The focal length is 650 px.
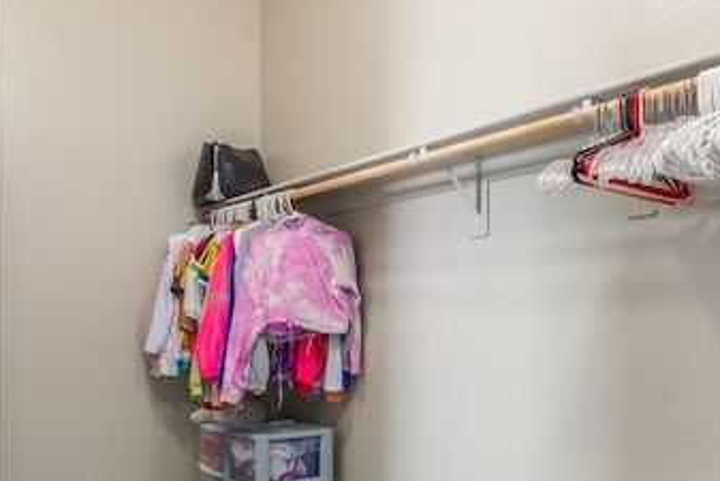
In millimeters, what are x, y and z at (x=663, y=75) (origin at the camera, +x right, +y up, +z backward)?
(705, 378, -1482)

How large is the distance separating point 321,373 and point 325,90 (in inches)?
49.1

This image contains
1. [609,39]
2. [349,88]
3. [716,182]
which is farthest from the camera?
[349,88]

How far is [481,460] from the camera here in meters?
2.03

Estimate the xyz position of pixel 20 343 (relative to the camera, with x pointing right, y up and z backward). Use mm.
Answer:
(-1359, -431, -2804)

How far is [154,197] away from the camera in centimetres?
317

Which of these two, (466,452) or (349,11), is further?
(349,11)

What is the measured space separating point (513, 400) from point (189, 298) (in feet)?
4.66

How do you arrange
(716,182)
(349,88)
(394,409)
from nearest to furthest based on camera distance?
(716,182) → (394,409) → (349,88)

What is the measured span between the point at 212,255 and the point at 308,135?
2.48ft

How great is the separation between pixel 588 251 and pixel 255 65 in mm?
2249

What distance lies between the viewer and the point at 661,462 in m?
1.53

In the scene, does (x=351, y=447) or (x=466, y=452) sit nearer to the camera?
(x=466, y=452)

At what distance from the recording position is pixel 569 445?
176cm

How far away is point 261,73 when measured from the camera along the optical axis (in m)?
3.47

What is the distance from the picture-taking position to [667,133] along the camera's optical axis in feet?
4.37

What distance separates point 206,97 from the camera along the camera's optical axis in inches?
131

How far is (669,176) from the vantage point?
1.31m

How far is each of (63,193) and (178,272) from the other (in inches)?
23.1

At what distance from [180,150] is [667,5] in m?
2.28

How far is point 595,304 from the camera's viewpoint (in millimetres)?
1735

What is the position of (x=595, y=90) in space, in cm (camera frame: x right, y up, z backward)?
(58, 36, -158)

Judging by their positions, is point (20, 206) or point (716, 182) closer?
point (716, 182)
